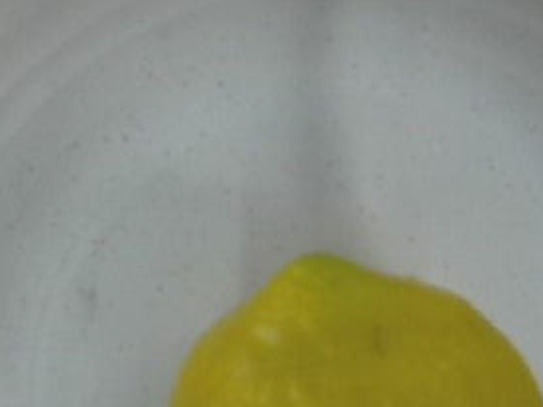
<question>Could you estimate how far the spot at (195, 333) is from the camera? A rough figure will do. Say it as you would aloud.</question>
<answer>eighteen centimetres</answer>
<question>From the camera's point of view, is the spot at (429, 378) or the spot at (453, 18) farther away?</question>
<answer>the spot at (453, 18)</answer>
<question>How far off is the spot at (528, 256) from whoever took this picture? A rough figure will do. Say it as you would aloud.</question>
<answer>eighteen centimetres</answer>
